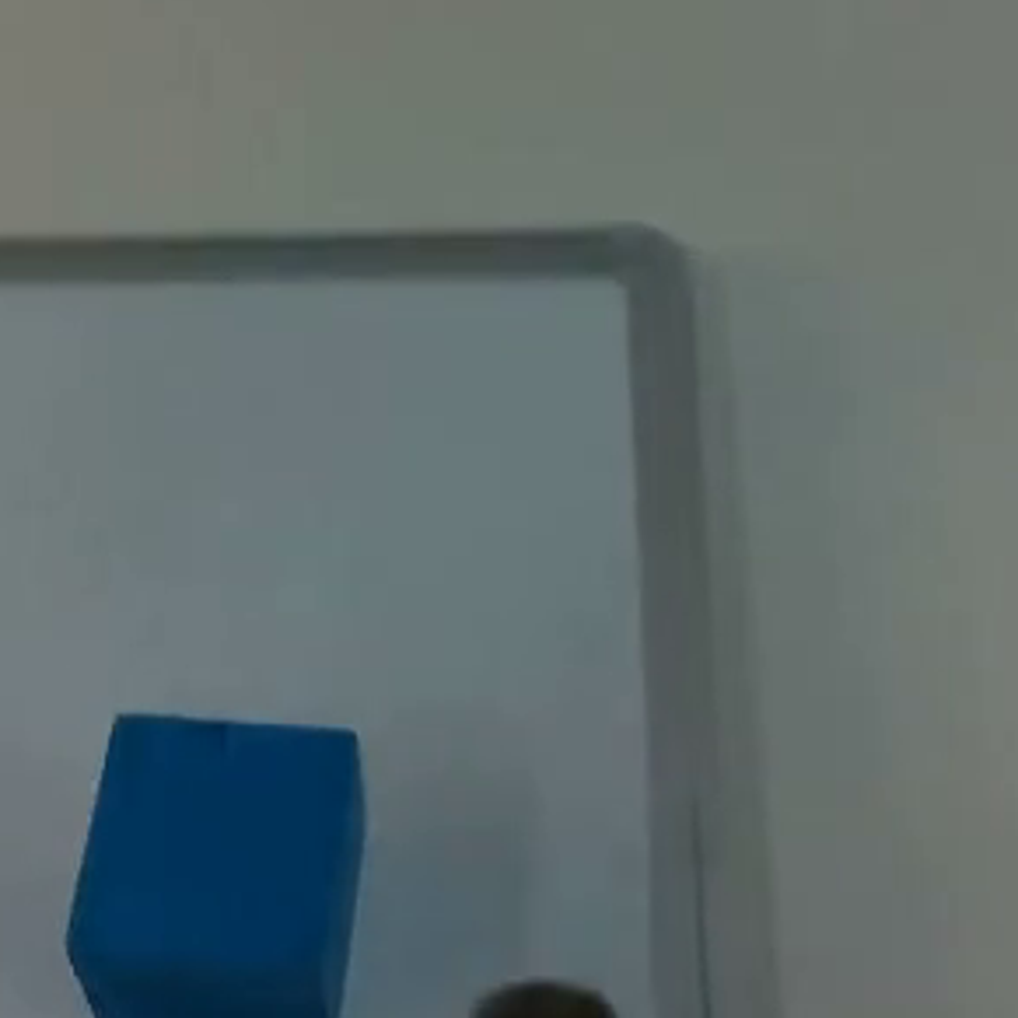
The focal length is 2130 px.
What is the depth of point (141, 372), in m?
0.54
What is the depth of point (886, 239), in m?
0.56
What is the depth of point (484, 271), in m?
0.56
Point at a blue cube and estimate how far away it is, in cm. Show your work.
Position in the image: (222, 879)
Endpoints: (80, 867), (356, 892)
Size in pixels = √((356 − 80)² + (892 − 867)²) = 277 px
Actual size ≈ 5.3 cm
Distance from the camera = focal length × actual size ÷ size in pixels = 2130 × 5.3 ÷ 277 = 40.8 cm
